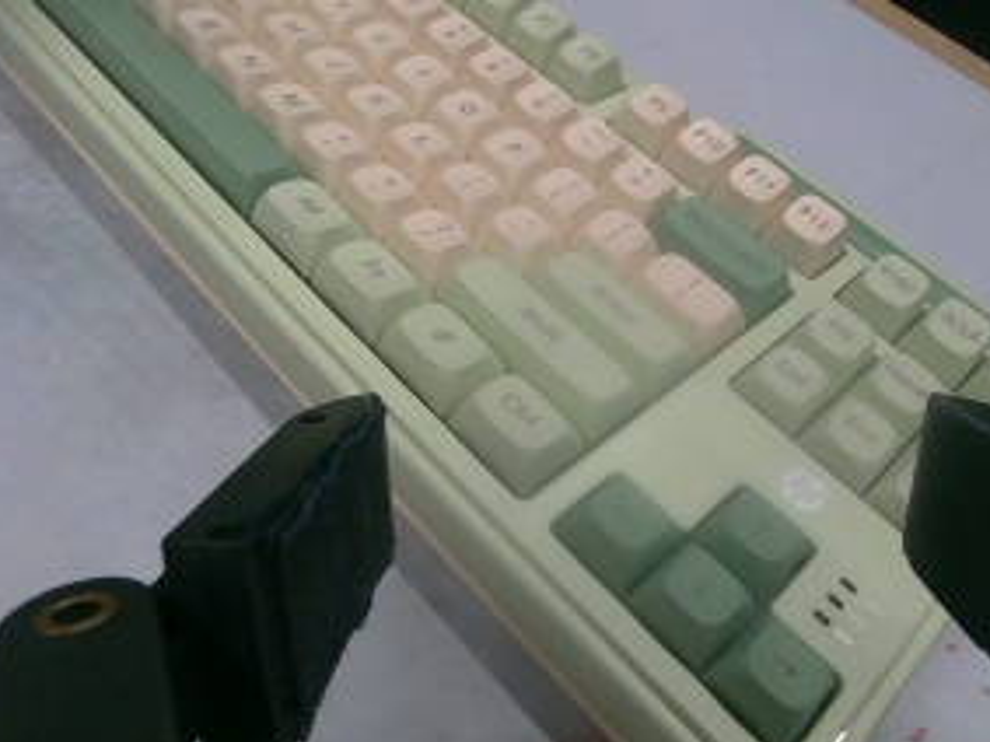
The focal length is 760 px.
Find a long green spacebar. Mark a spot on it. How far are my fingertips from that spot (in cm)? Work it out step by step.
Where the fingertips would meet: pixel (649, 464), depth ≈ 11.2 cm
Long green spacebar: pixel (180, 99), depth ≈ 18.3 cm
Ahead = object depth - fingertip depth = 18.3 - 11.2 = 7.1 cm
Right of the fingertips ≈ -10.8 cm
Down from the fingertips ≈ -8.4 cm
Distance = sqrt(ahead^2 + right^2 + down^2) = sqrt(7.1^2 + (-10.8)^2 + (-8.4)^2) = 15.4 cm
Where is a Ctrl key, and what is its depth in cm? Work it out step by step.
Position in the image: (505, 421)
Edges: (481, 393), (557, 475)
Size in the image = sqrt((557 - 481)^2 + (475 - 393)^2) = 112 px
True size ≈ 2.2 cm
Depth = focal length * true size / size in the image = 760 * 2.2 / 112 = 14.9 cm
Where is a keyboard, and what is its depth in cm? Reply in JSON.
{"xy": [495, 239], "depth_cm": 17.9}
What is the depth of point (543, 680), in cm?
14.8
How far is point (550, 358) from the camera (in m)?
0.159
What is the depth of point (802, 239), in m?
0.196
